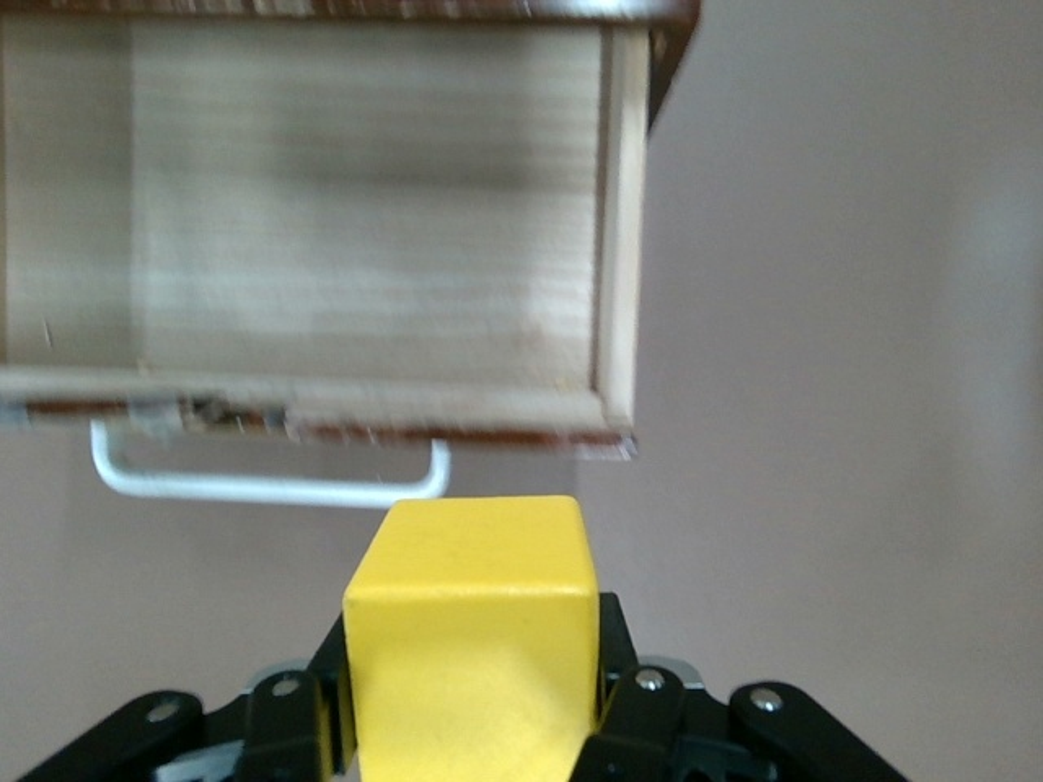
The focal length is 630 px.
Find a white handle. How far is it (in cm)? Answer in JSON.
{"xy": [124, 479], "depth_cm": 28.6}
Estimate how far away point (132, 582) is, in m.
0.429
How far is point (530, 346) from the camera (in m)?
0.312
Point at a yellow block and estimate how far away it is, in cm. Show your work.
Position in the image: (473, 593)
Edge pixels: (347, 639), (597, 639)
Apparent span = 597 - 347 = 250 px
True span ≈ 5.0 cm
Depth = focal length * true span / apparent span = 630 * 5.0 / 250 = 12.6 cm
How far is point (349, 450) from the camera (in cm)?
42.9
